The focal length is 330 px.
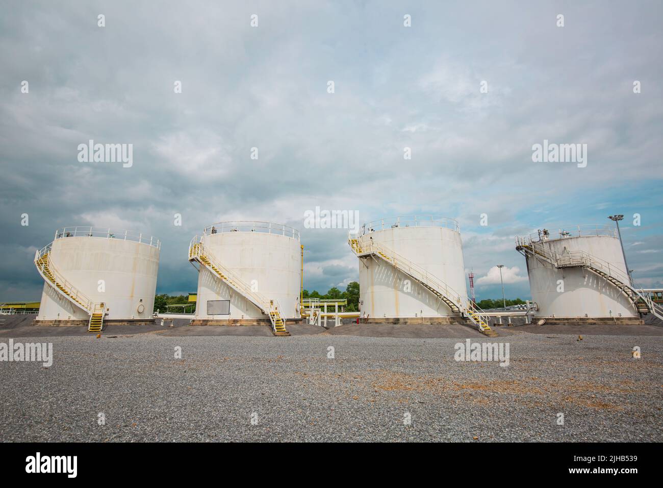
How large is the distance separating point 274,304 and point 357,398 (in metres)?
21.7

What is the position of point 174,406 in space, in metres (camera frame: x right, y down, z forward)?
(-2.98, 3.08, 6.32)

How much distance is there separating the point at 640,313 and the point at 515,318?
12.8m

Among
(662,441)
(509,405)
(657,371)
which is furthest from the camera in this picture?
(657,371)

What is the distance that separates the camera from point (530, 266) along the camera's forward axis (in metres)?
32.5

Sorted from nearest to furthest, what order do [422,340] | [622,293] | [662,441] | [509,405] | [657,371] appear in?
1. [662,441]
2. [509,405]
3. [657,371]
4. [422,340]
5. [622,293]

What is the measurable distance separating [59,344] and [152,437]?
17170 millimetres

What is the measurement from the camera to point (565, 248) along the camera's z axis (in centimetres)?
2919

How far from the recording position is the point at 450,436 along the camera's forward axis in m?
4.90

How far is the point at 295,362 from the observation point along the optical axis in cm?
1172

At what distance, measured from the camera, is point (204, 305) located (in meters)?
27.8

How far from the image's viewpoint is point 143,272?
105 ft

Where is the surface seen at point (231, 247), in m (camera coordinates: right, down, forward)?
(-8.56, 0.28, 28.47)

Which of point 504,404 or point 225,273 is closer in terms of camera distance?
point 504,404

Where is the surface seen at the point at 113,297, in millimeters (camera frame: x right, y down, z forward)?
(-19075, 4718, 29234)

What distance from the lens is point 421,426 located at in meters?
5.32

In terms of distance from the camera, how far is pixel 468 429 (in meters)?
5.19

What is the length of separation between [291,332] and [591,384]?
19961mm

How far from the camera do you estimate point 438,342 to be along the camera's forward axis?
60.3ft

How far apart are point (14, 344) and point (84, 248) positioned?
45.1 ft

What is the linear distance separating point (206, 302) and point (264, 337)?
26.6ft

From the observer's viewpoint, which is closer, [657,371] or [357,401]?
[357,401]

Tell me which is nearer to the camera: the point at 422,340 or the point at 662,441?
the point at 662,441
